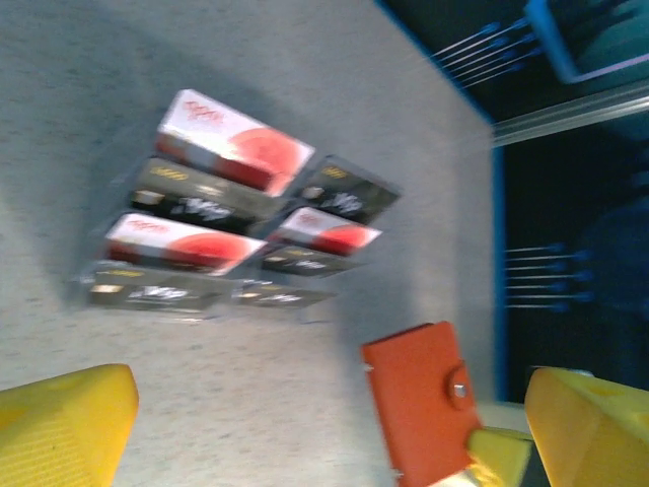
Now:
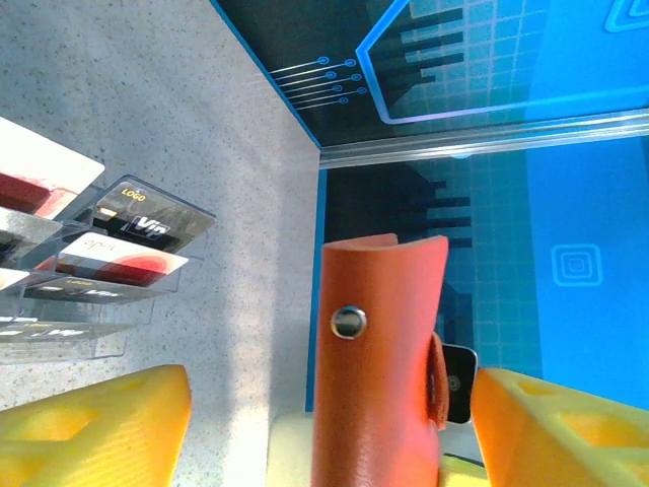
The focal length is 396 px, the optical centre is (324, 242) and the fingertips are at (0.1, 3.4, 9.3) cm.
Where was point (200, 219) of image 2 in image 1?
[388, 194]
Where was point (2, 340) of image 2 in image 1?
[244, 302]
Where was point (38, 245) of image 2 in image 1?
[268, 220]
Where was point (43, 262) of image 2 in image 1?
[271, 235]
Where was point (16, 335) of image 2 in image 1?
[254, 297]
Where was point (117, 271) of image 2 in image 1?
[324, 242]
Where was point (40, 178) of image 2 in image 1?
[266, 163]
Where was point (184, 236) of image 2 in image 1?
[376, 211]
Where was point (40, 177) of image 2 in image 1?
[266, 162]
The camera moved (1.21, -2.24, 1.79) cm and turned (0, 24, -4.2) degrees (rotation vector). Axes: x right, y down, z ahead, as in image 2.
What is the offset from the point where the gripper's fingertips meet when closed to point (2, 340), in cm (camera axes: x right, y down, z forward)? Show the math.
Same point in image 1: (244, 302)
Lens distortion: small
With the camera's turn undone = (244, 302) rotated by (0, -24, 4.2) degrees = (37, 300)
Parallax in y = 300 - 340 = -40 px
Pixels from centre = 300 - 242 = 58 px
Depth = (focal length · move down - pixels from centre · move ahead) / parallax = (396 · (-2.24) - 58 · 1.79) / (-40) = (-887.04 - 103.82) / (-40) = -990.86 / (-40) = 24.8 cm
Right of the camera ≈ -20.4 cm
Down from the camera ≈ 6.2 cm
Offset = (right, down, depth) - fingertips = (-20.4, 6.2, 24.8) - (0.1, 3.4, 9.3) = (-20.5, 2.8, 15.5) cm
Between the fingers? no
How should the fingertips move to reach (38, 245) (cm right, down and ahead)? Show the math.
Same point in image 1: (268, 220)
Lens distortion: too large to triangulate
Depth by eye ≈ 20.1 cm
Right of the camera ≈ -14.7 cm
Down from the camera ≈ 0.1 cm
Offset = (right, down, depth) - fingertips = (-14.7, 0.1, 20.1) - (0.1, 3.4, 9.3) = (-14.8, -3.3, 10.8) cm
Between the fingers? no
